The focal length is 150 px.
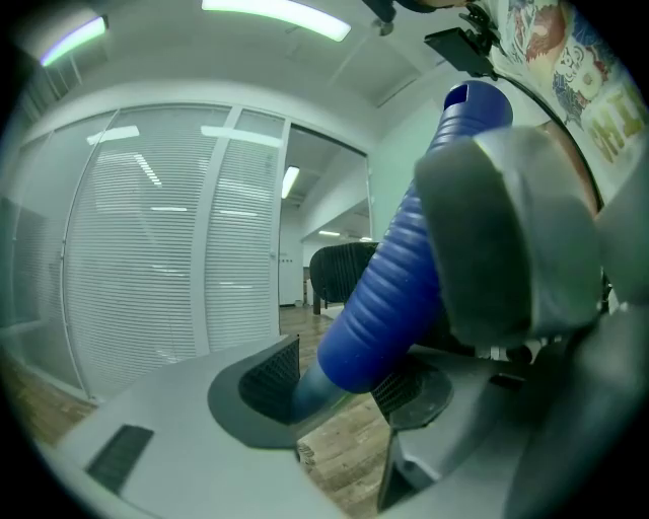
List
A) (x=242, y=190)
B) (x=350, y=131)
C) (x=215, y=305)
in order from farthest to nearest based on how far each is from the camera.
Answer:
1. (x=350, y=131)
2. (x=242, y=190)
3. (x=215, y=305)

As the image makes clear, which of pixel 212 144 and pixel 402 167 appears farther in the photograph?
pixel 402 167

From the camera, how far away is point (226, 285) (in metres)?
0.815

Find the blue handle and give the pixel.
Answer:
[397,273]

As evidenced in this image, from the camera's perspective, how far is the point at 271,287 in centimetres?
94.8

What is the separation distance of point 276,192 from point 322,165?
2.849m

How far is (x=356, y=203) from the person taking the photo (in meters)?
2.363

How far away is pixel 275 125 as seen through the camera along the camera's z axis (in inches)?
40.08

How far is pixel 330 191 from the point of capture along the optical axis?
3223 millimetres

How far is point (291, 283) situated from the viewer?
14.257ft

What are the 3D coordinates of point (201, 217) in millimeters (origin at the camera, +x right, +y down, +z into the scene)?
(-772, -255, 754)

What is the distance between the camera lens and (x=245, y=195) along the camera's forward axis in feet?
2.960

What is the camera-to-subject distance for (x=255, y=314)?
882 millimetres

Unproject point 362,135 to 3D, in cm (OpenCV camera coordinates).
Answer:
(38.4, -141.6, 144.2)

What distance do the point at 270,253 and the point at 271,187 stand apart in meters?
0.482

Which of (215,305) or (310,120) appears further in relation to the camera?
(310,120)

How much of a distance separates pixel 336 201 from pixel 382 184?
1.764 m

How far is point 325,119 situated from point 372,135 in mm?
578
